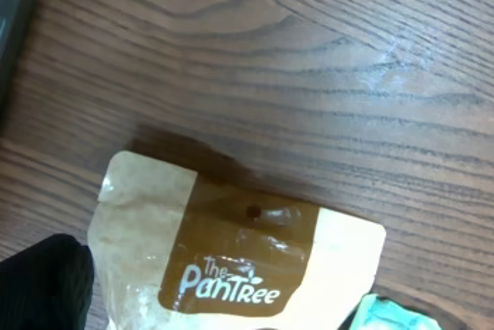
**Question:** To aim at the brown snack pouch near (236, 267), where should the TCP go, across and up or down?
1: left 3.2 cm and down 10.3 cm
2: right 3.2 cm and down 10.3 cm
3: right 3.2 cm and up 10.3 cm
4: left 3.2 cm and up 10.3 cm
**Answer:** 1

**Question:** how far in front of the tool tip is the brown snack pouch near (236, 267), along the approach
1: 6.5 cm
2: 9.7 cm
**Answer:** 2

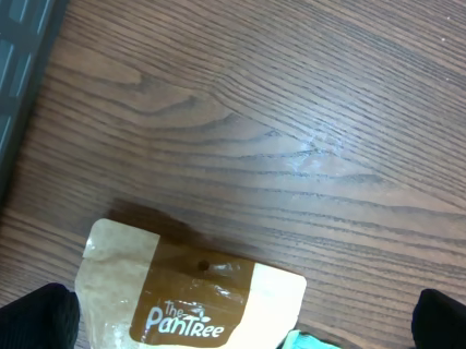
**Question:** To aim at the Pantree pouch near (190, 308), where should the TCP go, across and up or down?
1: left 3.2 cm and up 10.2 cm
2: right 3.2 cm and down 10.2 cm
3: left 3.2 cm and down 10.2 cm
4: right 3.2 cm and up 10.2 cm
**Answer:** 3

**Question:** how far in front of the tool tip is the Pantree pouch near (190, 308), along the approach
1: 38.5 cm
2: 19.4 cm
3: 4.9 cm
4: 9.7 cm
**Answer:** 4

